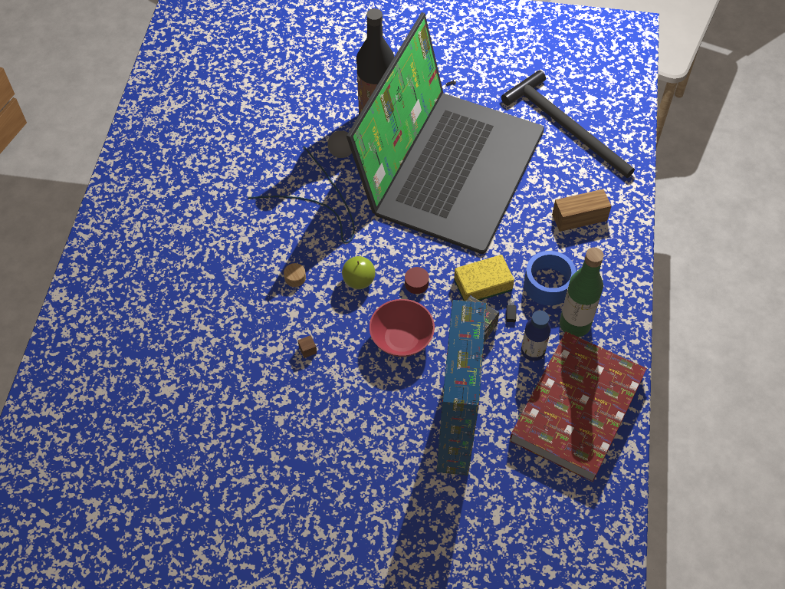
Work out whether the box located at <461, 386> or the bottle located at <583, 295> is the more distant one.
A. the box B. the bottle
B
Can you tell me which is farther away, the cylinder located at <416, 280> or the point at <657, 403>?
A. the cylinder located at <416, 280> B. the point at <657, 403>
B
Is the point at <706, 573> less than 600 cm out from the lens?
A. Yes B. No
A
In this image, which is closer: the point at <609, 68> or the point at <484, 395>?
A. the point at <609, 68> B. the point at <484, 395>
B
From the viewpoint of this shot, is the point at <93, 310> under 500 cm away?
A. No B. Yes
B
What's the camera depth reading for the point at <458, 473>?
A. 358 cm B. 183 cm
B
Tell me the distance between the bottle located at <583, 295> and the cylinder located at <416, 280>.
A. 16 cm B. 33 cm
B
